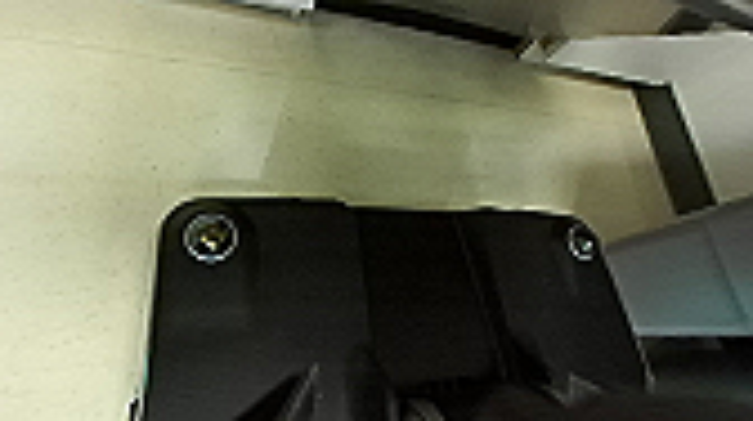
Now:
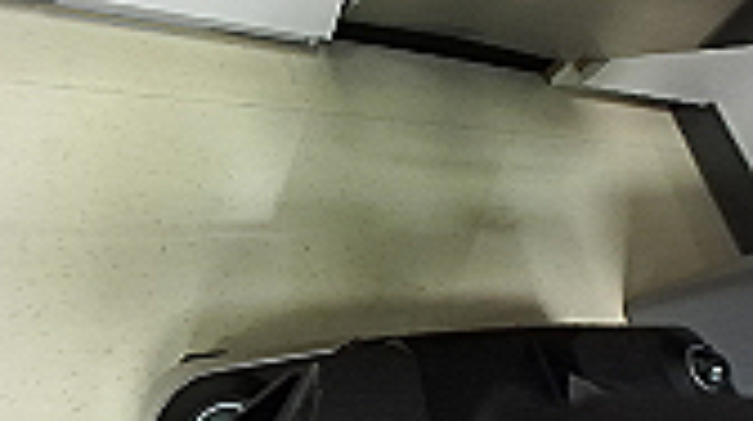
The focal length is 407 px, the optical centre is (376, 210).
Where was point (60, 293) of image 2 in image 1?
[71, 224]
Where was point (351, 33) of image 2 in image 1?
[334, 5]
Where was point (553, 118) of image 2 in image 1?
[519, 92]
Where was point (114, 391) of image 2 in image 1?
[119, 306]
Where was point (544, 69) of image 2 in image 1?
[514, 46]
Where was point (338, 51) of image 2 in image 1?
[320, 21]
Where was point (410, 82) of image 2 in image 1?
[386, 54]
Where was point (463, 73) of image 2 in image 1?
[437, 47]
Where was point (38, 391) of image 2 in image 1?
[55, 303]
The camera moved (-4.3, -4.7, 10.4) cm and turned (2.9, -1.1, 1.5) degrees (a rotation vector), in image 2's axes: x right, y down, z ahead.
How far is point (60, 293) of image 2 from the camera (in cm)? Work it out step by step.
Match in image 1: (71, 224)
Lens distortion: small
Corrected for the turn = (71, 224) rotated by (-2.9, 1.1, -1.5) degrees = (83, 252)
Shift in y = 252 - 293 = -41 px
Pixels from centre = 252 - 210 = 42 px
Depth = (focal length * move down - pixels from centre * move ahead) / shift = (407 * (-4.7) - 42 * 10.4) / (-41) = (-1912.9 - 436.8) / (-41) = -2349.7 / (-41) = 57.3 cm
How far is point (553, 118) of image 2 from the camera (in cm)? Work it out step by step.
Match in image 1: (519, 92)
Lens distortion: small
Corrected for the turn = (519, 92) rotated by (-2.9, 1.1, -1.5) degrees = (523, 110)
Shift in x = 523 - 553 = -30 px
Pixels from centre = 523 - 376 = 147 px
Depth = (focal length * move right - pixels from centre * move ahead) / shift = (407 * (-4.3) - 147 * 10.4) / (-30) = (-1750.1 - 1528.8) / (-30) = -3278.9 / (-30) = 109.3 cm
